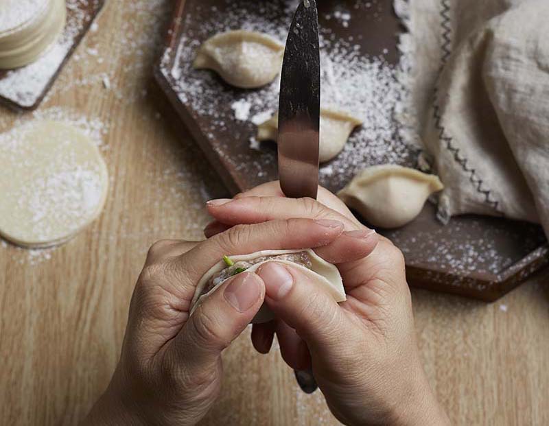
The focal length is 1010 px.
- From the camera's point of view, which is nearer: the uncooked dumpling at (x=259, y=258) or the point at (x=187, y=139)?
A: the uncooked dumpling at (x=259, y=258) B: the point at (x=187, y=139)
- A
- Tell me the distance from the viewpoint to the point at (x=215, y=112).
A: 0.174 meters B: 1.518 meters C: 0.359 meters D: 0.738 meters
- D
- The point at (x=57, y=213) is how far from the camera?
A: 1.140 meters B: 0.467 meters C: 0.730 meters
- C
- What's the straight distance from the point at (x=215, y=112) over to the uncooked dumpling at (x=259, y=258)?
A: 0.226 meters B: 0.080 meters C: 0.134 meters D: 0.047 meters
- A
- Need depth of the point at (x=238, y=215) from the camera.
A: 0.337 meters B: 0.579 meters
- B
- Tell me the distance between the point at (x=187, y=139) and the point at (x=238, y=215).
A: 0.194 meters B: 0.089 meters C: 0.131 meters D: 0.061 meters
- A
